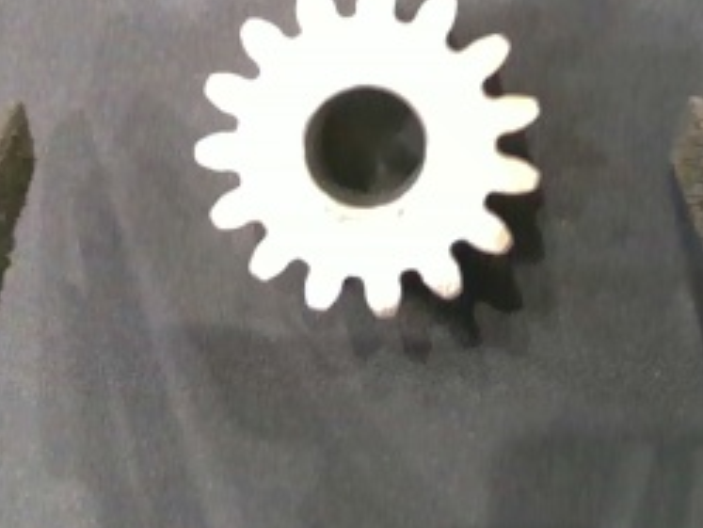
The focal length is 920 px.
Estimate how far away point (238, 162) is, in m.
0.11
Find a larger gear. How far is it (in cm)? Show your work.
Location: (359, 199)
Edges: (199, 144), (495, 144)
Size in the image = 495 - 199 = 296 px
Real size: about 3.6 cm
Distance = focal length * real size / size in the image = 920 * 3.6 / 296 = 11.2 cm
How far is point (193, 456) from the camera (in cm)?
14.4
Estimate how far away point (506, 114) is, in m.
0.11
